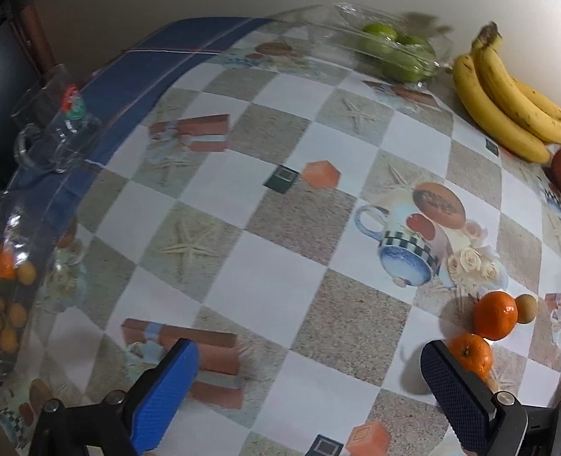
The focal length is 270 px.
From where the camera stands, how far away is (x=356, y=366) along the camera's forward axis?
0.15m

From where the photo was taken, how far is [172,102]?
0.27 metres

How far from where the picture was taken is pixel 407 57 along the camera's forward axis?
0.780ft

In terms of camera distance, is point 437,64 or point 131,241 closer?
point 131,241

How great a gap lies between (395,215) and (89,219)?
27.5cm

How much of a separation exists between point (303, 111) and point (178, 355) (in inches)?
9.07

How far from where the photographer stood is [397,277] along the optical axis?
0.569 feet

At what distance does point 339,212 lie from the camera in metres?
0.20

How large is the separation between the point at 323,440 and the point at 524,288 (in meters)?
0.21

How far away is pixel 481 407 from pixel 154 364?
0.19 metres

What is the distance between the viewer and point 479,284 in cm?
16.5

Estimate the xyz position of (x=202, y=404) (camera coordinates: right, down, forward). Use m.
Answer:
(-0.055, 0.113, 0.142)

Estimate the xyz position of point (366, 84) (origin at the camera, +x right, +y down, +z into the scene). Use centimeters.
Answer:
(9.3, -16.9, 26.6)

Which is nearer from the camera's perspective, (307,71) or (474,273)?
(474,273)

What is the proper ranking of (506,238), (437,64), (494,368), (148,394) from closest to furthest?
(148,394) → (494,368) → (506,238) → (437,64)

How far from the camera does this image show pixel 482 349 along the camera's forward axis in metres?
0.12

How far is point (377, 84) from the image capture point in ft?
0.88

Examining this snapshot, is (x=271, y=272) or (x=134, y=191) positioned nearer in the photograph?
(x=271, y=272)

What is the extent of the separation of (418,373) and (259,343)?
0.11m

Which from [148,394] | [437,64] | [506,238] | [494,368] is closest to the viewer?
[148,394]

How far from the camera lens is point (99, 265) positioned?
190 millimetres

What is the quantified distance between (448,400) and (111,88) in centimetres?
50.5

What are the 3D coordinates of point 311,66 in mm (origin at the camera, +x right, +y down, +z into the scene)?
(33, -201, 285)
